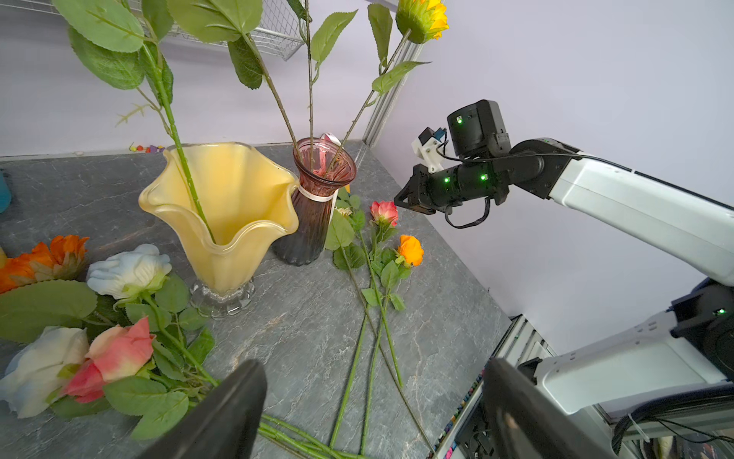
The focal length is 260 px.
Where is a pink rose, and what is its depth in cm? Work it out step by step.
Pixel: (120, 349)
Edges: (93, 340), (120, 378)
Size in the image = √((120 - 93)² + (378 - 340)²) = 47 px
Actual size ≈ 4.8 cm
Distance from the camera = focal length × actual size / size in the image = 260 × 4.8 / 47 = 26.6 cm
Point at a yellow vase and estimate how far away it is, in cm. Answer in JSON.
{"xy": [246, 187], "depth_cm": 33.1}
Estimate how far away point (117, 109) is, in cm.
47.1
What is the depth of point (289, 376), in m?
0.389
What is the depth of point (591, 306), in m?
0.586
